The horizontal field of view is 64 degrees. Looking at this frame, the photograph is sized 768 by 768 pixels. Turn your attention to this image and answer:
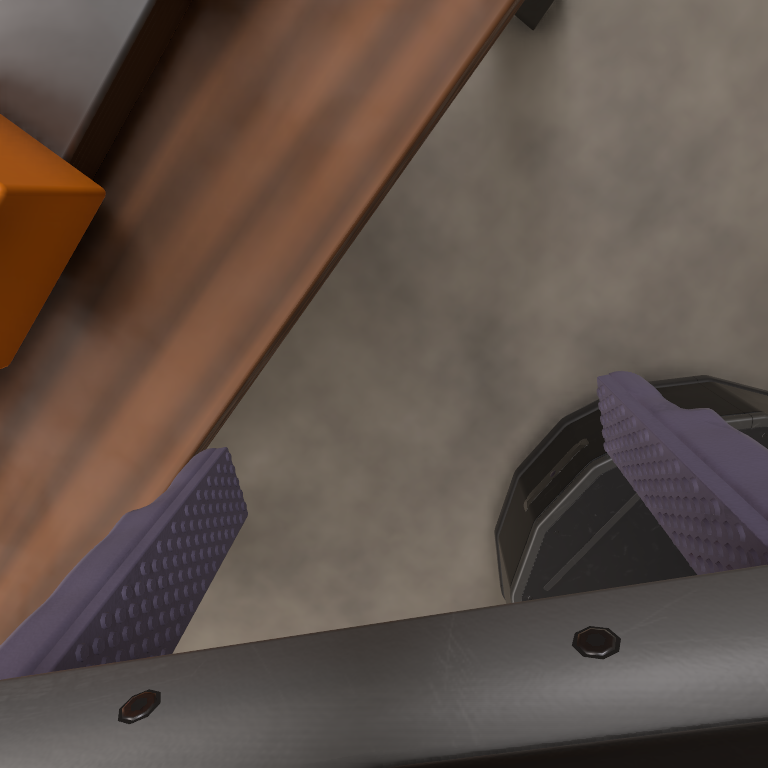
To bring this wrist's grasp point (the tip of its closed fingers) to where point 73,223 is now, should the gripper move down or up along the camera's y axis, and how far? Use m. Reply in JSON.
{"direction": "up", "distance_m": 0.066}

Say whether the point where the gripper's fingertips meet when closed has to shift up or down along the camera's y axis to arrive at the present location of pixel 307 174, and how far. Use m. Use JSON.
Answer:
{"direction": "up", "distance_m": 0.089}

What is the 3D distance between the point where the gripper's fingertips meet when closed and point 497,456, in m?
0.930

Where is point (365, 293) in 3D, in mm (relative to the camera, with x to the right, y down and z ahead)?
(-31, -150, 1017)

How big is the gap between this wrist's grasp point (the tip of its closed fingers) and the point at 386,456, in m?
0.921

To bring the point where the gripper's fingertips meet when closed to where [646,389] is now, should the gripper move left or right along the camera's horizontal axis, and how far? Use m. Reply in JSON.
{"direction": "right", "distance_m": 0.058}

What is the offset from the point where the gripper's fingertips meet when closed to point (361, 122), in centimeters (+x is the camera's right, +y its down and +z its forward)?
(-1.6, -10.4, 1.4)

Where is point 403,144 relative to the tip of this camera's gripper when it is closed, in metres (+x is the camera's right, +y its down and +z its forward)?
(-0.003, -0.097, 0.015)

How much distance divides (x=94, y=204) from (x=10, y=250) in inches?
1.30

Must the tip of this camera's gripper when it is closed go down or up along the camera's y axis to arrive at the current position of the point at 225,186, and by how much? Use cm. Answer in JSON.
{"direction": "up", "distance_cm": 8.6}

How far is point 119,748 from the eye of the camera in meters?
0.063

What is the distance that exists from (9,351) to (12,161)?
6.7 centimetres

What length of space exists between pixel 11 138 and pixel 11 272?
0.038 m

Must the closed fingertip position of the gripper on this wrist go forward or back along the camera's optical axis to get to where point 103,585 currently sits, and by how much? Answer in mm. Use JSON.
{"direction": "back", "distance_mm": 64}

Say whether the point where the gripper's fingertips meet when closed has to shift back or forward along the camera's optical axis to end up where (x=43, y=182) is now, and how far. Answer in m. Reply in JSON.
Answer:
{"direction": "back", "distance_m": 0.027}

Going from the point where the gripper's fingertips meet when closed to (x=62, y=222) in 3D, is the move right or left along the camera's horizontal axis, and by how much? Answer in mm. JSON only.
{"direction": "left", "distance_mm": 100}

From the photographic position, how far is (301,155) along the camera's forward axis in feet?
0.664

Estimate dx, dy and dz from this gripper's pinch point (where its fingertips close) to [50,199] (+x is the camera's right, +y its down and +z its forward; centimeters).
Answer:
(-9.6, -6.7, -2.5)

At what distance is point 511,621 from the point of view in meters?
0.069

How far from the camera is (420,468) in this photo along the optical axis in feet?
3.617
